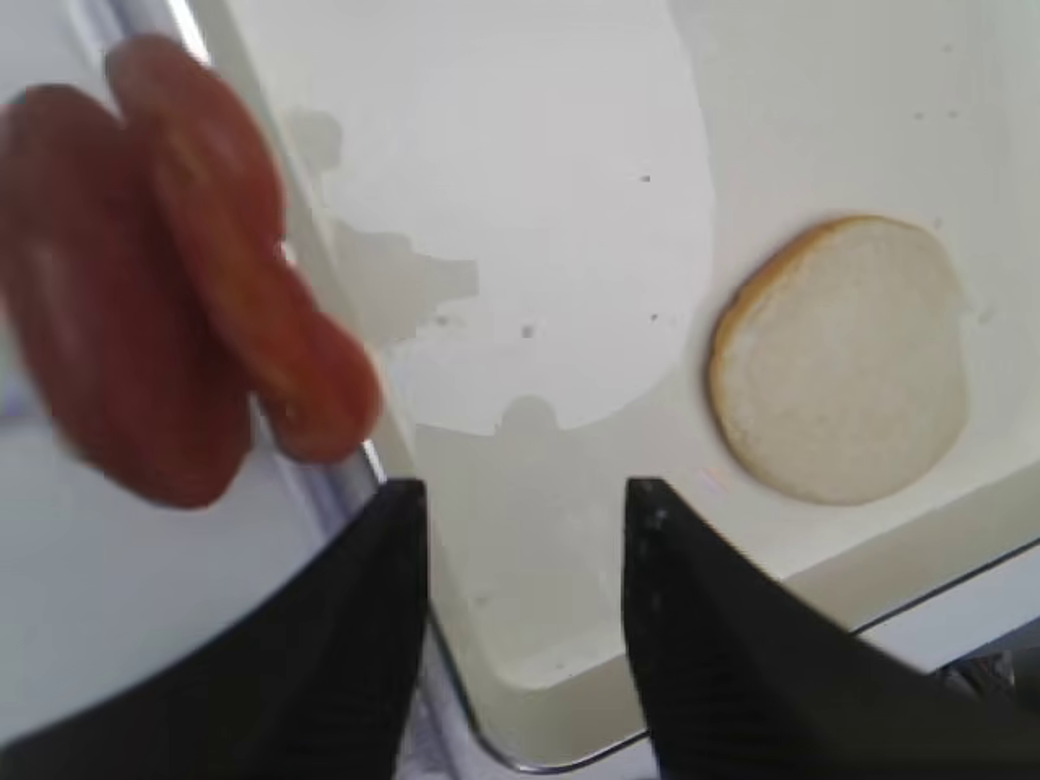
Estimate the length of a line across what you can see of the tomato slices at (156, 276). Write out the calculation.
Real size ≈ 8.0 cm
Edge pixels: (65, 85), (244, 459)
Apparent size = √((244 − 65)² + (459 − 85)²) = 415 px
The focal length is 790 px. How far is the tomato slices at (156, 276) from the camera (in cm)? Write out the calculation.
Distance from the camera = focal length × real size / apparent size = 790 × 8.0 / 415 = 15.2 cm
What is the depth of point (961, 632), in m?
0.304
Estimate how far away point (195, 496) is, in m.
0.156
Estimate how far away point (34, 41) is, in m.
0.175
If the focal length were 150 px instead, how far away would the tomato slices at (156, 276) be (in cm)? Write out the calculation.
Distance from the camera = focal length × real size / apparent size = 150 × 8.0 / 415 = 2.9 cm
